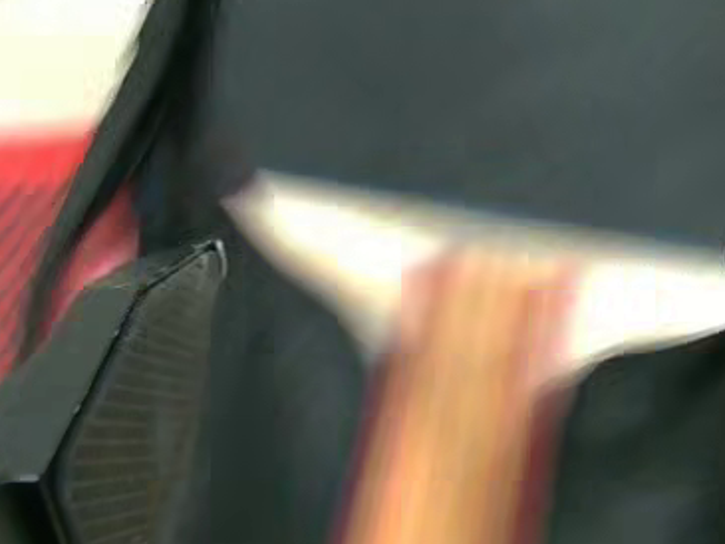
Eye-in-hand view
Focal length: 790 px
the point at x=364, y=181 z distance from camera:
0.18 meters
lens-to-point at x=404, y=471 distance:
0.16 meters
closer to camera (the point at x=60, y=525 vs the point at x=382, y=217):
the point at x=60, y=525
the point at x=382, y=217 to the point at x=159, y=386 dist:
0.10 meters
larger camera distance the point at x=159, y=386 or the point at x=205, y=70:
the point at x=205, y=70
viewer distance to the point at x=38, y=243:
0.18 meters
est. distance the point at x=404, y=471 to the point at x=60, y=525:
0.10 meters
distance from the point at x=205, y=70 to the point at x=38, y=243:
0.05 meters
